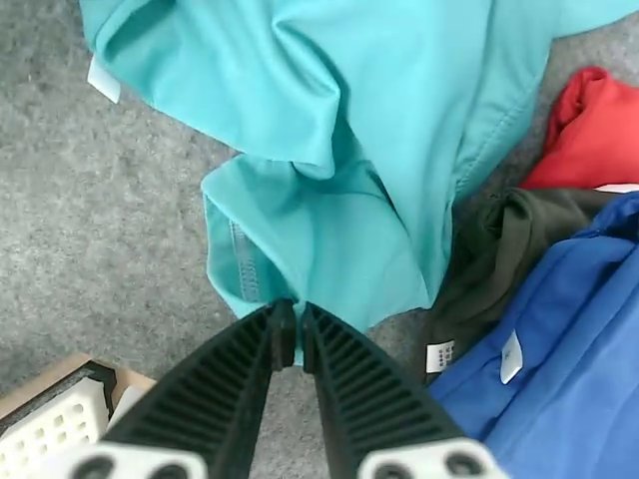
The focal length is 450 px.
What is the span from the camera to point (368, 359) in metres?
0.10

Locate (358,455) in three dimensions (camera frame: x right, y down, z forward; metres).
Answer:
(0.005, 0.038, 0.080)

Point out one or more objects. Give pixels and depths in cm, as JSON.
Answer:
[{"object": "teal shirt", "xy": [338, 150], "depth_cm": 19.2}]

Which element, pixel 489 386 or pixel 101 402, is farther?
pixel 101 402

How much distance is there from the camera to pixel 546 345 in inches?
6.82

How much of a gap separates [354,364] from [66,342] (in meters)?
0.17

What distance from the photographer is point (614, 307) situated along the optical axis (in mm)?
153

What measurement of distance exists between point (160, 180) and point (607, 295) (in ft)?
0.61

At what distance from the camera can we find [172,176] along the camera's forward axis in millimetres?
208

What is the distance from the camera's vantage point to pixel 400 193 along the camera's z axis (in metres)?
0.18

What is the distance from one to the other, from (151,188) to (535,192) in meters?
0.17

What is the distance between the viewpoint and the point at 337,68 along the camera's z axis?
16.8cm

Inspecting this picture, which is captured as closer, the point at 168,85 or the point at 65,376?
the point at 168,85

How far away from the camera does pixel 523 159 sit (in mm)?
232

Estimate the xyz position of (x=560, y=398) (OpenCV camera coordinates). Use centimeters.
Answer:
(8.8, 6.0, 17.1)

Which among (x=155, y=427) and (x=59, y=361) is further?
(x=59, y=361)

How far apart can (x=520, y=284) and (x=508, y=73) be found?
0.288 ft

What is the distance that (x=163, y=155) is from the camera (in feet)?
0.67
